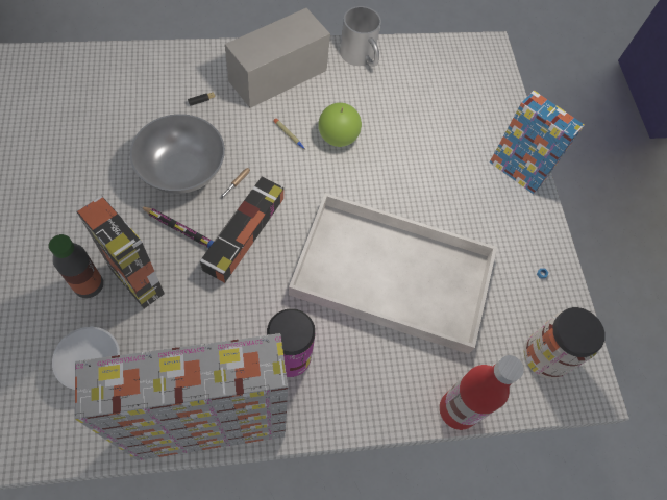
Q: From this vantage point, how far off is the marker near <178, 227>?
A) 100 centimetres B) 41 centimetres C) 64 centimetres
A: A) 100 centimetres
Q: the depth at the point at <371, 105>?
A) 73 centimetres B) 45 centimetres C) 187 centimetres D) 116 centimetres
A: D) 116 centimetres
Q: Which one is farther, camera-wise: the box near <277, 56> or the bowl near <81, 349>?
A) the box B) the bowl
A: A) the box
